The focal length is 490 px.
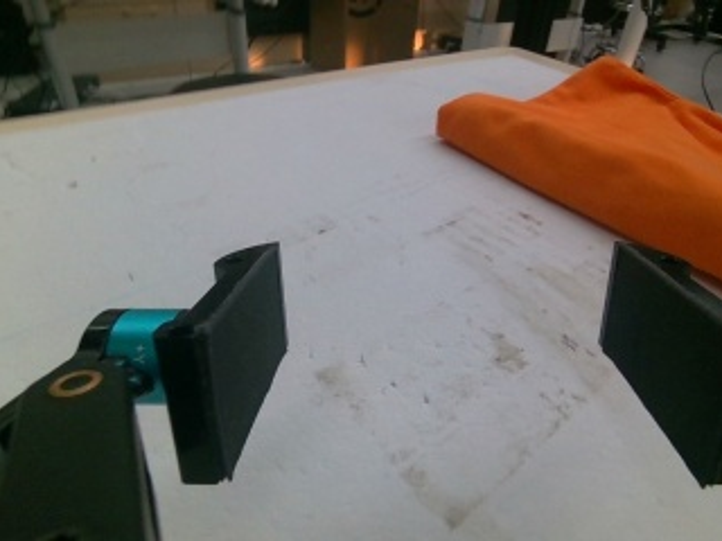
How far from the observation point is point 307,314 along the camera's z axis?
220 millimetres

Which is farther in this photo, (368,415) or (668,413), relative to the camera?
(368,415)

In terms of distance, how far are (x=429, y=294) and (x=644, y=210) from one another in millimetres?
139

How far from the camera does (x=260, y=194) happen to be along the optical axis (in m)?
0.30

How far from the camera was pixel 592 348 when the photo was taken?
0.21 m

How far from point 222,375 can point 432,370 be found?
0.429 ft

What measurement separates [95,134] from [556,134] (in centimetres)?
31.2

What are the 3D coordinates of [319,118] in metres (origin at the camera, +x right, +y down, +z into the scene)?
(-0.033, -0.122, 0.397)

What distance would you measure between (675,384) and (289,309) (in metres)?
0.17

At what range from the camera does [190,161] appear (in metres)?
0.33

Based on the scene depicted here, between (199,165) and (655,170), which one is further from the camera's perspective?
(199,165)

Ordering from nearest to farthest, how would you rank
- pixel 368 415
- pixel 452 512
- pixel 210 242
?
pixel 452 512 → pixel 368 415 → pixel 210 242

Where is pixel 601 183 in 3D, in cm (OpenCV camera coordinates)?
(14.4, -5.2, 28.1)

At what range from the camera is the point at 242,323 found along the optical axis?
8.7cm

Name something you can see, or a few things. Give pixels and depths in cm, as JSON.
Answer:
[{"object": "cloth", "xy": [689, 170], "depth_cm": 25.8}]

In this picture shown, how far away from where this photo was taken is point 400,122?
0.40 meters

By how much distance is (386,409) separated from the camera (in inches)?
7.17

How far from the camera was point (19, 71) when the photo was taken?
91.38 inches
